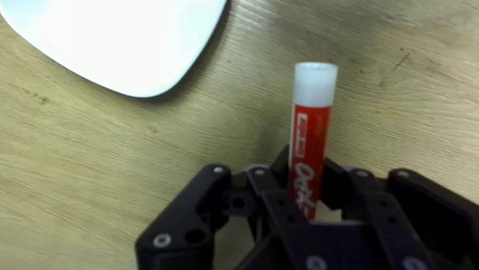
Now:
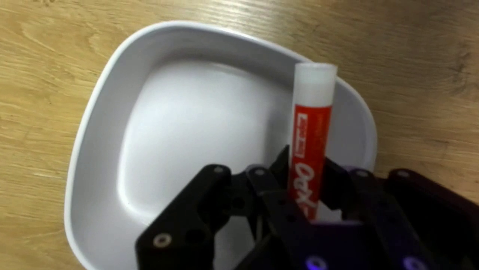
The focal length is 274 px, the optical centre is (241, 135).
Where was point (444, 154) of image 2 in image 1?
[328, 28]
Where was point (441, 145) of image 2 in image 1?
[327, 19]
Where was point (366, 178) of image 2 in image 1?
on the gripper
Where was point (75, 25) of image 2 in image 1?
out of view
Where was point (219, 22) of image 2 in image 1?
out of view
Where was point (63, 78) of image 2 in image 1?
out of view
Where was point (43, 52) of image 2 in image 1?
out of view
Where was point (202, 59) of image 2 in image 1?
out of view
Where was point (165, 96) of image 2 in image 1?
out of view
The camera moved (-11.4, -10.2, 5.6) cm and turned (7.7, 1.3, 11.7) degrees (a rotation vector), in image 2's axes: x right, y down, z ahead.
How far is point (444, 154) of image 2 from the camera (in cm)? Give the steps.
Same point in image 1: (328, 28)
Lens distortion: small
Corrected for the turn = (328, 28) rotated by (-7.7, -1.3, -11.7) degrees = (299, 55)
Disparity in x = 299 - 444 = -145 px
Pixels from centre = 299 - 241 = 58 px
Depth = (focal length * move right - pixels from centre * move ahead) / disparity = (274 * (-11.4) - 58 * 5.6) / (-145) = (-3123.6 - 324.8) / (-145) = -3448.4 / (-145) = 23.8 cm
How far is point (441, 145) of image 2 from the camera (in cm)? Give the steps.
Same point in image 1: (327, 19)
Lens distortion: small
Corrected for the turn = (327, 19) rotated by (-7.7, -1.3, -11.7) degrees = (296, 47)
Disparity in x = 296 - 441 = -145 px
Pixels from centre = 296 - 241 = 55 px
Depth = (focal length * move right - pixels from centre * move ahead) / disparity = (274 * (-11.4) - 55 * 5.6) / (-145) = (-3123.6 - 308) / (-145) = -3431.6 / (-145) = 23.7 cm
